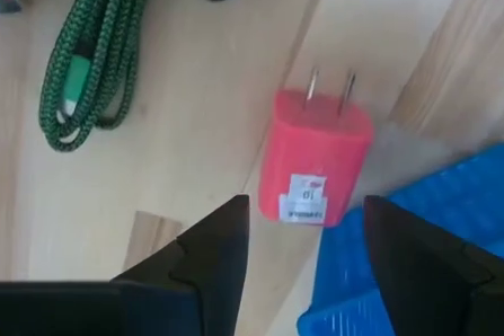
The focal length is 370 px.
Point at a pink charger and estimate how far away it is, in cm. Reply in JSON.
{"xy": [323, 131], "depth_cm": 11.7}
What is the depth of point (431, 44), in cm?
13.3
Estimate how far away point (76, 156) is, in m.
0.16
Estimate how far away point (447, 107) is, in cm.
14.5
